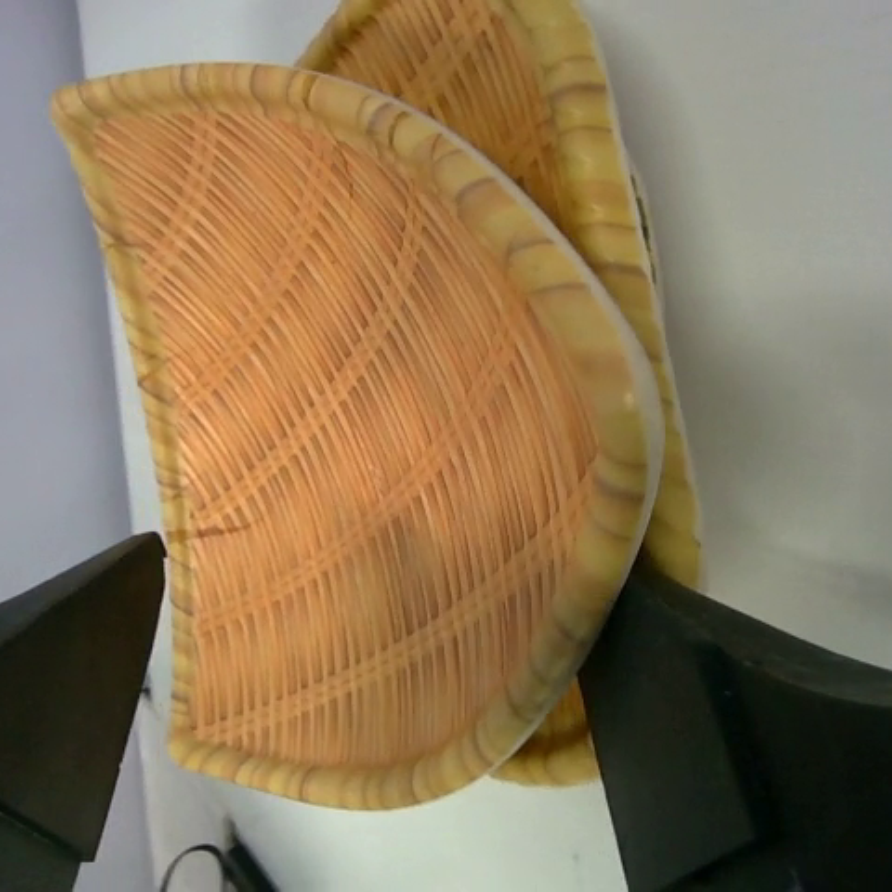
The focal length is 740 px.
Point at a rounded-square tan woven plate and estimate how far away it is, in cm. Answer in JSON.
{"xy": [402, 400], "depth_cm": 19.3}
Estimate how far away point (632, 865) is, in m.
0.109
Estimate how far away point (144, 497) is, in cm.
53.9
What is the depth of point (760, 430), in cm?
15.3
